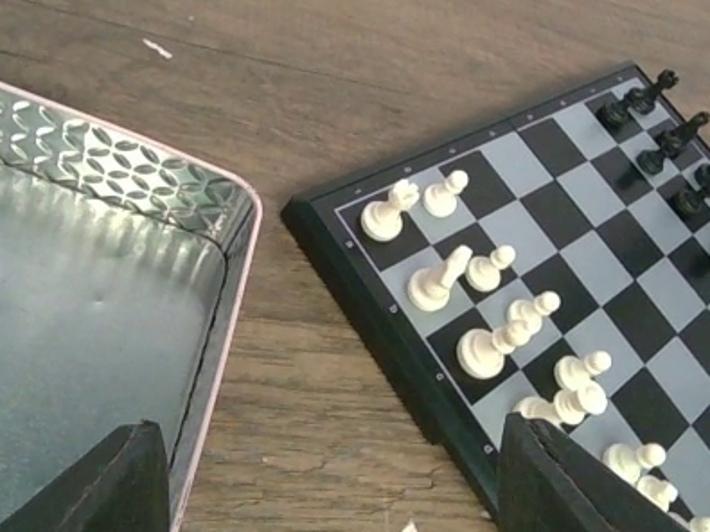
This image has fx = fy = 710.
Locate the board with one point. x=647, y=257
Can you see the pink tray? Yes.
